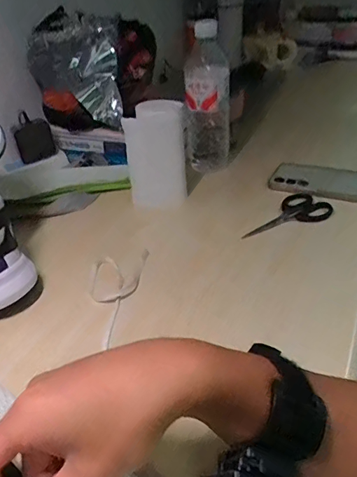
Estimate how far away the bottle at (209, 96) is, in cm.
67.4
